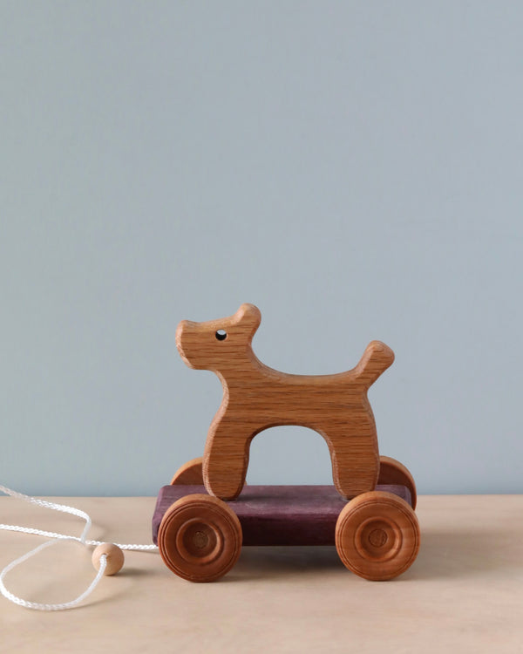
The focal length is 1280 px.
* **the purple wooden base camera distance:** 0.73 m
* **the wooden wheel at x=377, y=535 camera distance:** 0.72 m
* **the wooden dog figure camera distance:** 0.74 m
